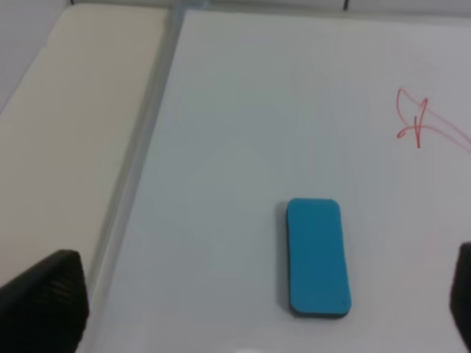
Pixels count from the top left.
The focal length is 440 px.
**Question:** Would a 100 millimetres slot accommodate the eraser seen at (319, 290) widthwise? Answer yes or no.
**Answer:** yes

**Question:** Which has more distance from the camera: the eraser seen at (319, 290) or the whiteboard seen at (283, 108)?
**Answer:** the whiteboard

